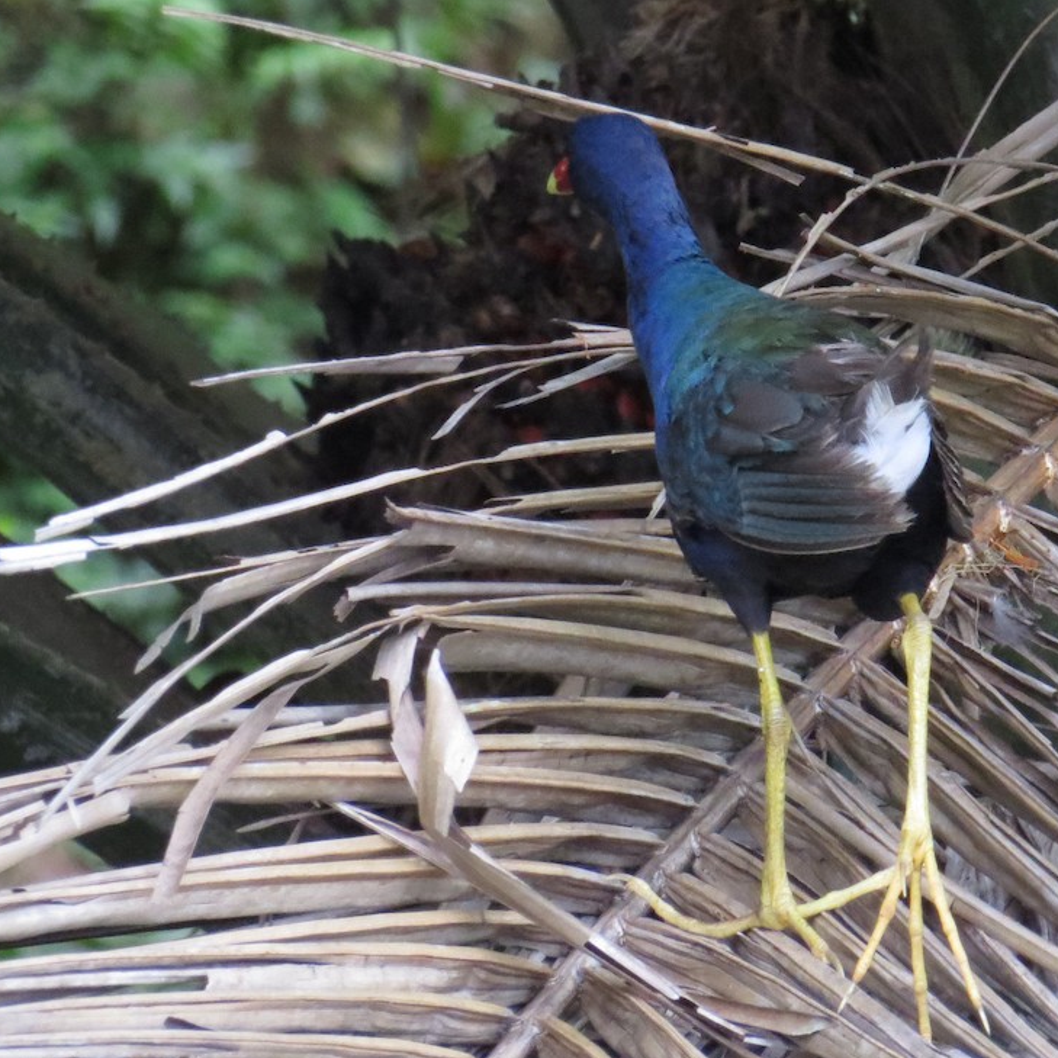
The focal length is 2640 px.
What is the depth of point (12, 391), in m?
0.984
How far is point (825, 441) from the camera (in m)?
0.777
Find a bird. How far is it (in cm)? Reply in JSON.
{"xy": [785, 495], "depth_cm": 78.3}
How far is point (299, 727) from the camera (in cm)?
71.4
